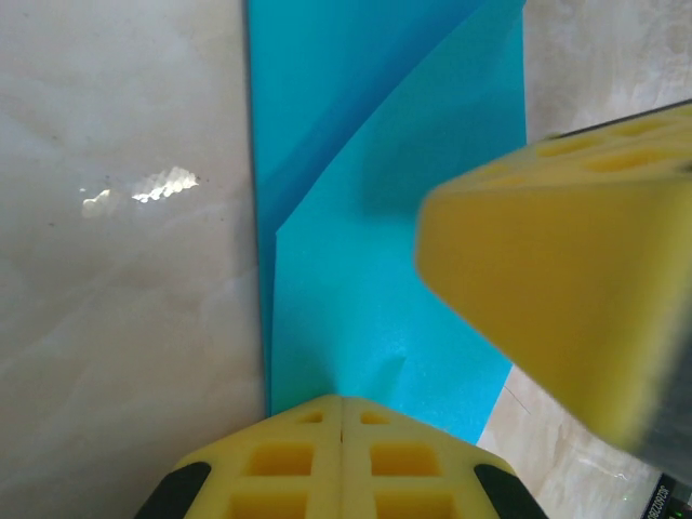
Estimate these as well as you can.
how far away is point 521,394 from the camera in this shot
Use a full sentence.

In this image, the depth of point 521,394 is roughly 158 millimeters.

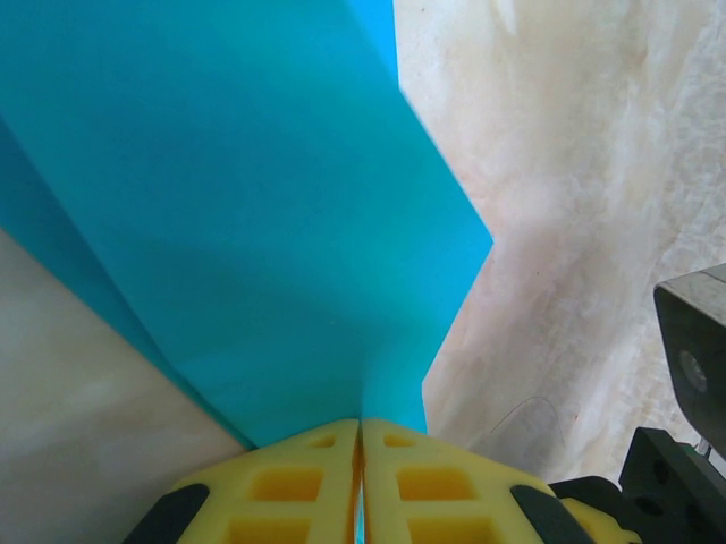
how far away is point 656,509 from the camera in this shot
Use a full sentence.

In this image, the depth of point 656,509 is roughly 111 millimeters.

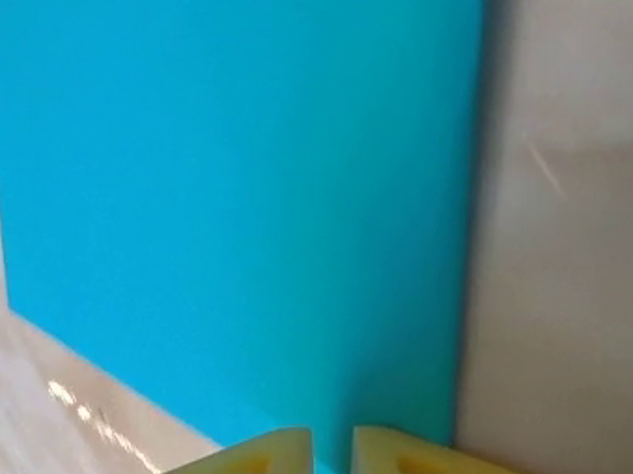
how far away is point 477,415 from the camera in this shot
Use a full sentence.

In this image, the depth of point 477,415 is roughly 81 millimeters.

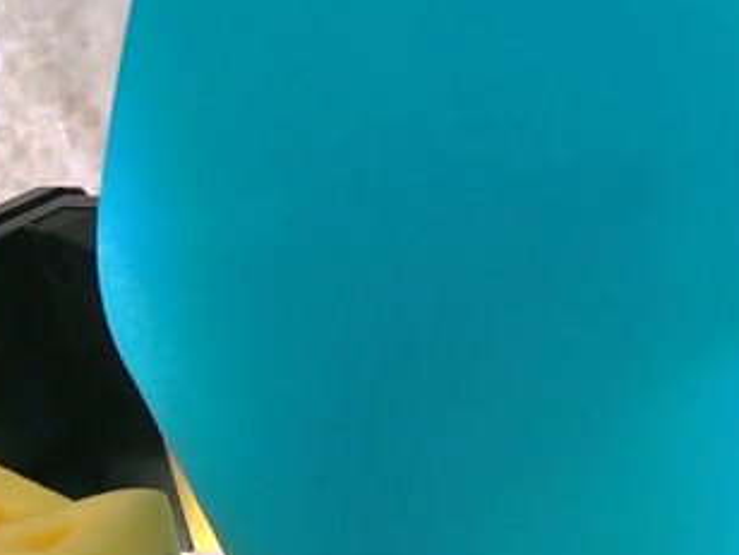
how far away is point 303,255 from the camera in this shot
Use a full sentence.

In this image, the depth of point 303,255 is roughly 100 millimeters.

